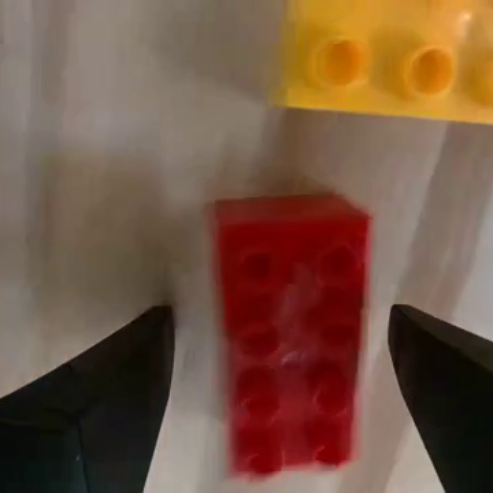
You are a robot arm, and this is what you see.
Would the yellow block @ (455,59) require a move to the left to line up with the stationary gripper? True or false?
True
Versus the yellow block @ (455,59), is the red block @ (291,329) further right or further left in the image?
left
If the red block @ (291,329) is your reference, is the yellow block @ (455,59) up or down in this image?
up
